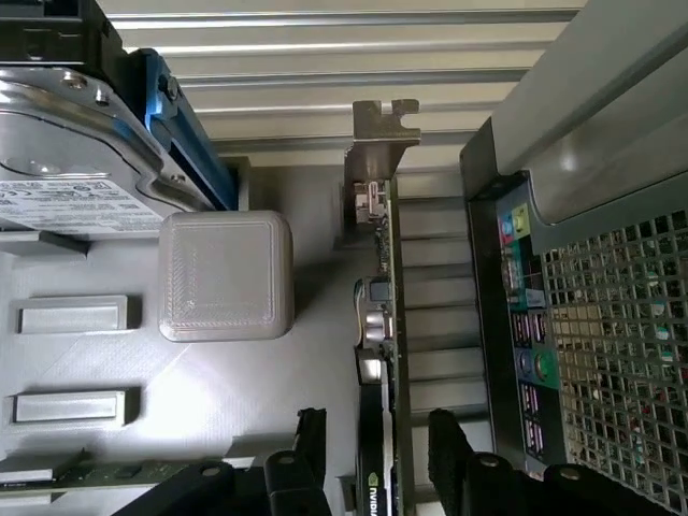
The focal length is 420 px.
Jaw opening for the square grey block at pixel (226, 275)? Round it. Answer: around 0.03 meters
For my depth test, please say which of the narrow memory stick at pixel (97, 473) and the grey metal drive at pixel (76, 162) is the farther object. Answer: the narrow memory stick
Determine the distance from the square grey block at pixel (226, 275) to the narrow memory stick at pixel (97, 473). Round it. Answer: around 0.17 meters
